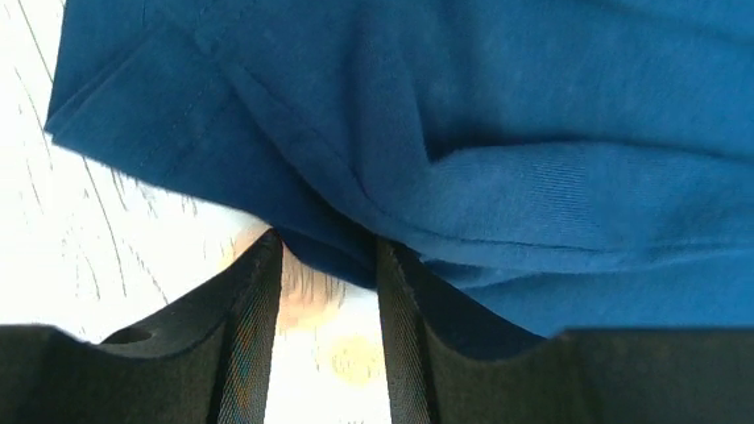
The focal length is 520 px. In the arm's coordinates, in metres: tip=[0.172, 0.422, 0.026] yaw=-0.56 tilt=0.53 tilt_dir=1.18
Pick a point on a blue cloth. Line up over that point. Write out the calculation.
Blue cloth: at (477, 58)
Spot straight below the gripper: (327, 239)
Error right in the image ≈ 0.037 m
Error up in the image ≈ 0.053 m
Image right, in the arm's axes = (cos(yaw), sin(yaw)) = (cos(-0.56), sin(-0.56)) = (0.847, -0.531)
Image up, in the arm's axes = (-sin(yaw), cos(yaw)) = (0.531, 0.847)
Move = error right * image right + error up * image up = 0.037 * (0.847, -0.531) + 0.053 * (0.531, 0.847) = (0.059, 0.025) m
Goal = tip + move = (0.172, 0.422) + (0.059, 0.025) = (0.231, 0.447) m
Distance to move = sqrt(0.059^2 + 0.025^2) = 0.064 m
Lined up to begin with (within 0.02 m)? 0.064 >= 0.02, so no
